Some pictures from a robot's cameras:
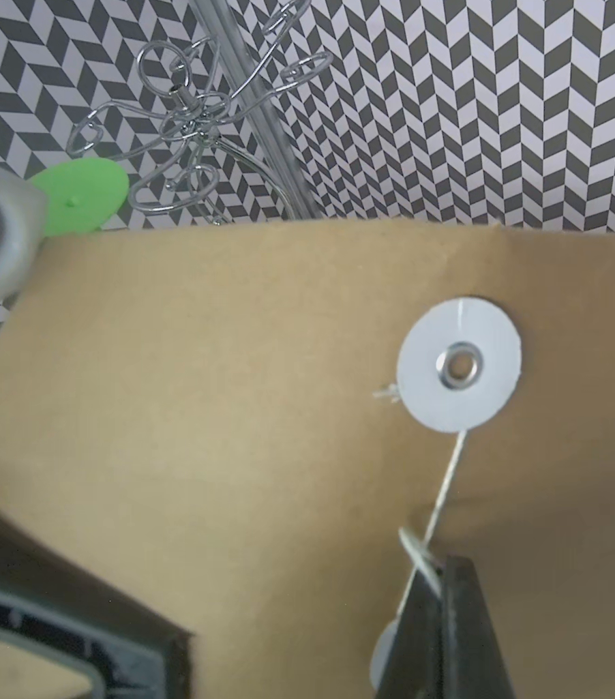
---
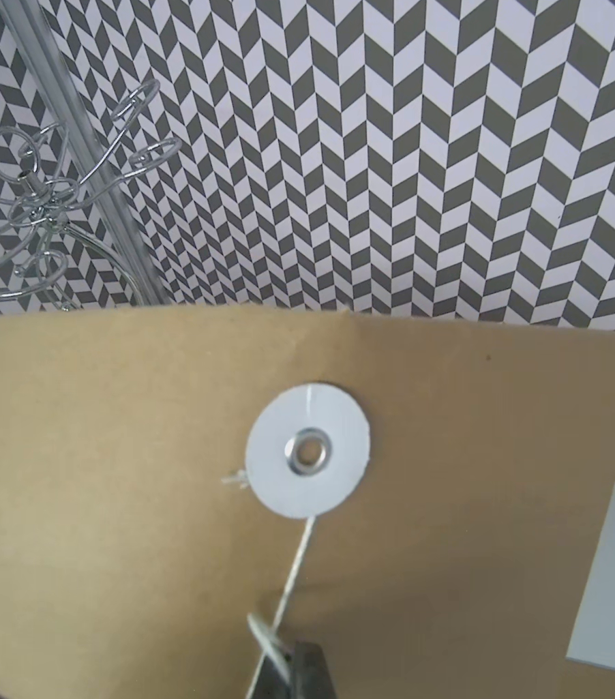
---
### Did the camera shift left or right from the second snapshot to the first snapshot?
Left

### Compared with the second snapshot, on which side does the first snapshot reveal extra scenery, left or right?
Left

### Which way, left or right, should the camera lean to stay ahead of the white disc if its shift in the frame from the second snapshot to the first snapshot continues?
Right

